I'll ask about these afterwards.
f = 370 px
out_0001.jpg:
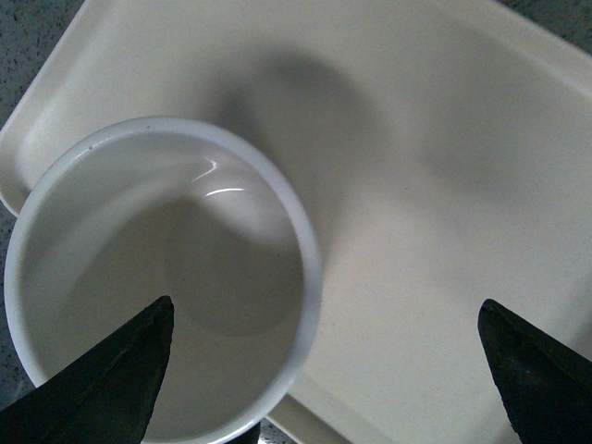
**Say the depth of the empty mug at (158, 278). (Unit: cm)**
17.2 centimeters.

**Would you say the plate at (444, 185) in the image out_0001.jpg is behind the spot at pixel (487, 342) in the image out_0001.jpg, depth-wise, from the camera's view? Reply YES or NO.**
YES.

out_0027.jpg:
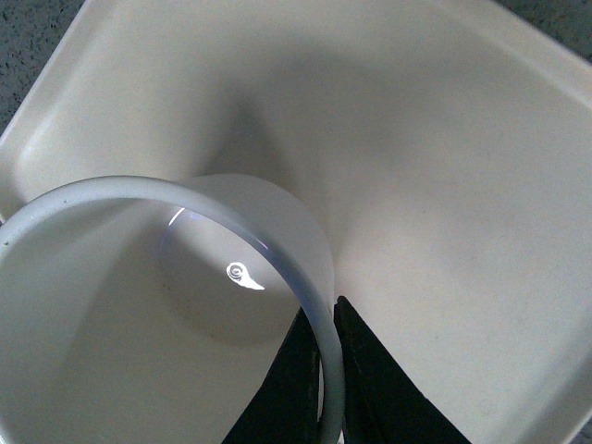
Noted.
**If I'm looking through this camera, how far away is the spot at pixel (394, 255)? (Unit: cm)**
17.1 centimeters.

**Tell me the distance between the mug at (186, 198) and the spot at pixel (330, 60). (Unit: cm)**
13.3 centimeters.

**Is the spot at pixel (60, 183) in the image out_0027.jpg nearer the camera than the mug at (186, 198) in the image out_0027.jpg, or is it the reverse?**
The mug at (186, 198) in the image out_0027.jpg.

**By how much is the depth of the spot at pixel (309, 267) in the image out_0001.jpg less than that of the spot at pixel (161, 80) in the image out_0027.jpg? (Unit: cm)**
8.5 centimeters.

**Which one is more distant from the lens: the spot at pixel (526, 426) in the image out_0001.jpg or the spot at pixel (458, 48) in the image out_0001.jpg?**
The spot at pixel (458, 48) in the image out_0001.jpg.

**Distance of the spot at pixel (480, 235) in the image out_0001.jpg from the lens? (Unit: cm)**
16.6 centimeters.

